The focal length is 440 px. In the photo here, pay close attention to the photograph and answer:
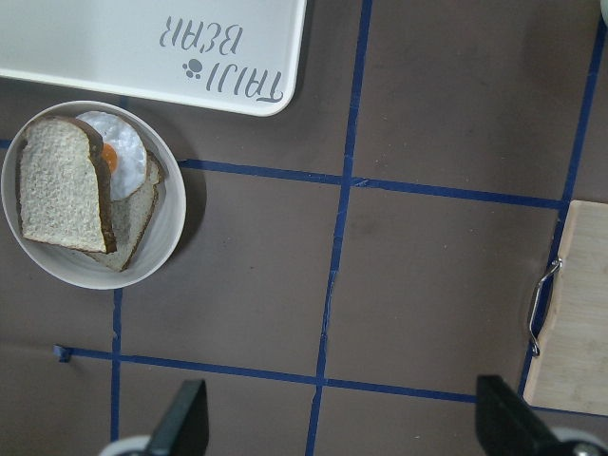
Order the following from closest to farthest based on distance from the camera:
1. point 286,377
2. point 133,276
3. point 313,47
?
point 313,47, point 133,276, point 286,377

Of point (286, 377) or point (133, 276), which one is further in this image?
point (286, 377)

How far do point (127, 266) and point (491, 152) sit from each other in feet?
1.37

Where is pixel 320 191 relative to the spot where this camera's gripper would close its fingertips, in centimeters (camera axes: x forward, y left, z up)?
(32.1, -0.5, 9.9)

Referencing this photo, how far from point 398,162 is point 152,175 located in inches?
10.34

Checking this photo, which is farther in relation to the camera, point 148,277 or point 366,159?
point 148,277

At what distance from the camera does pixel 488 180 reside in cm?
47.2

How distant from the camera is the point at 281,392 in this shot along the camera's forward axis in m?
0.53

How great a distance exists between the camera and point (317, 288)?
50.3 centimetres

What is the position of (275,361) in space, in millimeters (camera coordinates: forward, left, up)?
(522, 35, -156)

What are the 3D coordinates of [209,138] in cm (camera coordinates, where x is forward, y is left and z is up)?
(47.5, 10.3, 9.8)

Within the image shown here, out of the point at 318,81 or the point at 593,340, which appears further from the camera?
the point at 593,340

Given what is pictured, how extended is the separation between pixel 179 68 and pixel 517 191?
38.1cm

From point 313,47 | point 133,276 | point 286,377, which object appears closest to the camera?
point 313,47

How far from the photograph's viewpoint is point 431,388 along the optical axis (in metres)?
0.52

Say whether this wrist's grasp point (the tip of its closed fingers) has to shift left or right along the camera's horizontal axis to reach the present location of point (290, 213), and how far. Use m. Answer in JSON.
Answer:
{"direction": "left", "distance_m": 0.028}

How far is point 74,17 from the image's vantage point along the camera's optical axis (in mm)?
455

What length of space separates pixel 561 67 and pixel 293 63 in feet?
0.90

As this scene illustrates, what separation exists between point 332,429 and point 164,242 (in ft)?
0.99

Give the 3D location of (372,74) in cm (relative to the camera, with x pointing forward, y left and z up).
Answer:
(45.5, -7.0, 16.0)

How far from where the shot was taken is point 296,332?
51.4 cm

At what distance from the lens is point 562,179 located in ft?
1.54

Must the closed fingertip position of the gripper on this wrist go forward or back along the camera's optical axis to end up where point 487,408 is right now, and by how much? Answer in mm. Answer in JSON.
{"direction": "back", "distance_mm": 24}

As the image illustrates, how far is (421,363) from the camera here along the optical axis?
1.694ft

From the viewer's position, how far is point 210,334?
1.703ft

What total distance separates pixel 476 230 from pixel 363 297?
0.14 m

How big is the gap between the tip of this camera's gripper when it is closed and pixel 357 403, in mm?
402
